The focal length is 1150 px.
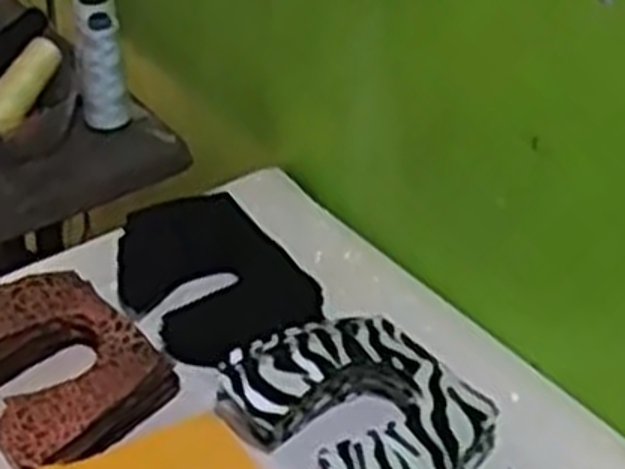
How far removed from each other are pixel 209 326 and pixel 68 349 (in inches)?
4.34

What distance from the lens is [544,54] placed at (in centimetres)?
78.3

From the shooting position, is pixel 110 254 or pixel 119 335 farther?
pixel 110 254

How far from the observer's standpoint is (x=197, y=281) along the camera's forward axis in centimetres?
91.1

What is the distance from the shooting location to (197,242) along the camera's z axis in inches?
36.35

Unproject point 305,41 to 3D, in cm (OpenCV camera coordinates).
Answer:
(-0.7, -16.5, 100.2)

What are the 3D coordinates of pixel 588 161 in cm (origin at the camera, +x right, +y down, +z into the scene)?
(17.2, -4.7, 78.9)

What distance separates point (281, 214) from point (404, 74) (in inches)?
5.92

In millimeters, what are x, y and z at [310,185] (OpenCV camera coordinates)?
(-4, -45, 1082)

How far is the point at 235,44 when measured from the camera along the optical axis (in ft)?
3.591

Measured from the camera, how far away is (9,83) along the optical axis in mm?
1065

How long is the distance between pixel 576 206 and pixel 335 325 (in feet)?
0.581

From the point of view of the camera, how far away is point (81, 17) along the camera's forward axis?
1.076 meters

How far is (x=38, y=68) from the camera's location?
108.6cm

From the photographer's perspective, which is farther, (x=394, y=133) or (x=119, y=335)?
(x=394, y=133)

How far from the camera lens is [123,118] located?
3.712ft

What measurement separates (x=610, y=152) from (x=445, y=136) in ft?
0.501

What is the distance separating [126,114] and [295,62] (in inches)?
7.64

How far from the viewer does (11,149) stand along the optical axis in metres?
1.070

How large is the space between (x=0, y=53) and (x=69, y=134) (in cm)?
10.3
